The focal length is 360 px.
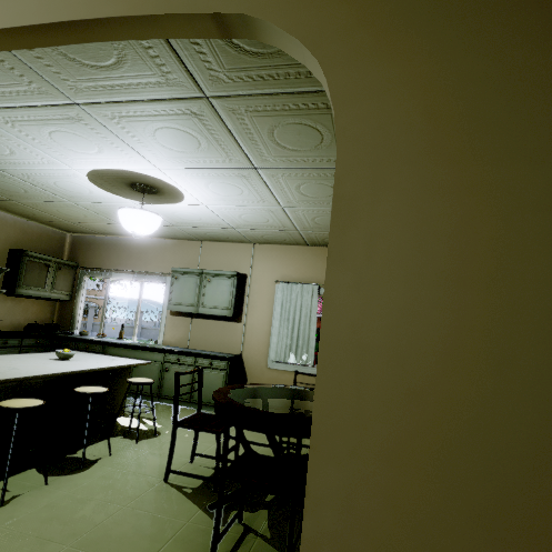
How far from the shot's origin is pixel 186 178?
3.72 m

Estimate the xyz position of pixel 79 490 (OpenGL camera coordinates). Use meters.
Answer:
(-1.50, -1.65, -2.73)

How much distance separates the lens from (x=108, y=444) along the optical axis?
3435 millimetres

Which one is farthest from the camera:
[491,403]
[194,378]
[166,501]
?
[194,378]

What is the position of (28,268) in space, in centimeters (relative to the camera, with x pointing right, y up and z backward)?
(-441, 12, -657)

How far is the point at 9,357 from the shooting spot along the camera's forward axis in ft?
12.5

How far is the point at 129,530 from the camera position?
227 centimetres

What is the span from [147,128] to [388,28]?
2.27m

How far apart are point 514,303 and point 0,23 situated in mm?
1975

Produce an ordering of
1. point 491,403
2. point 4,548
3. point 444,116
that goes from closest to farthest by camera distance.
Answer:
point 491,403, point 444,116, point 4,548

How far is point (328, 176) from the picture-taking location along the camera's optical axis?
3266 mm

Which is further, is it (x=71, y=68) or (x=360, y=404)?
(x=71, y=68)

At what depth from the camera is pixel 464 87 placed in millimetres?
926

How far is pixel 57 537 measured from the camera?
215 centimetres

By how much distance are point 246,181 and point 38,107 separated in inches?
67.5

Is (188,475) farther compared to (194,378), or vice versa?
(194,378)

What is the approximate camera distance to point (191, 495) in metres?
2.78

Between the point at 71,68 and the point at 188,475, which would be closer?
the point at 71,68

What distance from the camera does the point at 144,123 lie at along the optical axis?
2.77 metres

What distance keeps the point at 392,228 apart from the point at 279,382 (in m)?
5.24

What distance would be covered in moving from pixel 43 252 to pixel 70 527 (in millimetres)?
5850

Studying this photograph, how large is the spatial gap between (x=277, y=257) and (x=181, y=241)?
1.87 meters

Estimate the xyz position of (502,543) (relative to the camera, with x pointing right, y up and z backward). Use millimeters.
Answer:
(500, -590, -737)
